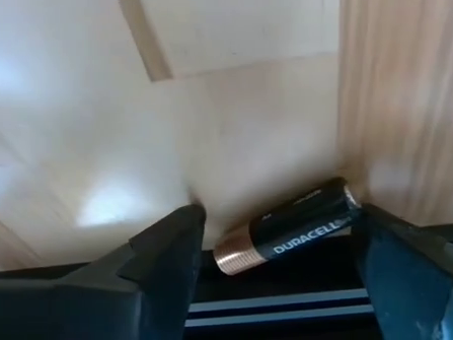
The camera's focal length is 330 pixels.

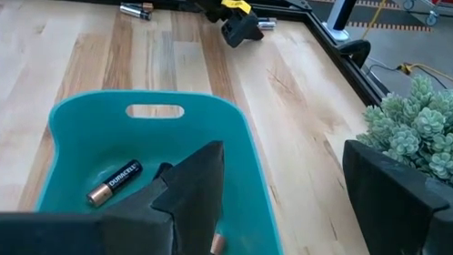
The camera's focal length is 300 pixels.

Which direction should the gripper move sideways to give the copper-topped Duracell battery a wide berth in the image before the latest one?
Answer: Left
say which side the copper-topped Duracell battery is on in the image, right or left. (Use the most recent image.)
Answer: Left
